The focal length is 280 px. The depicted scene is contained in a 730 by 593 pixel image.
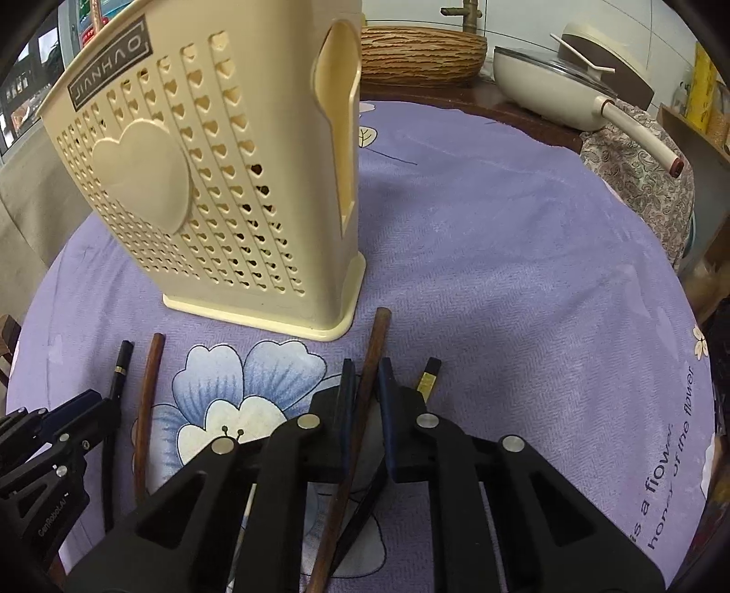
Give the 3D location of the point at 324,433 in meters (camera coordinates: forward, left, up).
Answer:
(0.076, 0.012, -0.041)

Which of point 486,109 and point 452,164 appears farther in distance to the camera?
point 486,109

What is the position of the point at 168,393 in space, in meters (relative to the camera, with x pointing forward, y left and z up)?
(0.121, 0.109, -0.055)

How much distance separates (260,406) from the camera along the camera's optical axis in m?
0.119

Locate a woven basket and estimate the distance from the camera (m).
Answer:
(419, 55), 0.385 m

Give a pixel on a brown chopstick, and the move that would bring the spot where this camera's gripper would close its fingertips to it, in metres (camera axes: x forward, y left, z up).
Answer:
(378,336), offset (0.006, -0.005, 0.016)

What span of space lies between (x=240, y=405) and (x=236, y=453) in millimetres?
65

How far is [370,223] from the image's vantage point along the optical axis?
0.188 m

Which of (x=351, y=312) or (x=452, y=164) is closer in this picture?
(x=351, y=312)

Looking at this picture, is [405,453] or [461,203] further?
[461,203]

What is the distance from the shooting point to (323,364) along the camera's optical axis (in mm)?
131

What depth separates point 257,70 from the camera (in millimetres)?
41

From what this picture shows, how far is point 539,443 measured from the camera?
0.096m

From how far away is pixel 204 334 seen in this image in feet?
0.470

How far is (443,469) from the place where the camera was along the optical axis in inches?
2.21

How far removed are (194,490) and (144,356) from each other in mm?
130

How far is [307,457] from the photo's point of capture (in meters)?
0.066

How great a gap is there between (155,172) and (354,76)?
0.076 m

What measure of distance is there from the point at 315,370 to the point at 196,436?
7.2 centimetres

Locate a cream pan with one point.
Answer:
(561, 87)
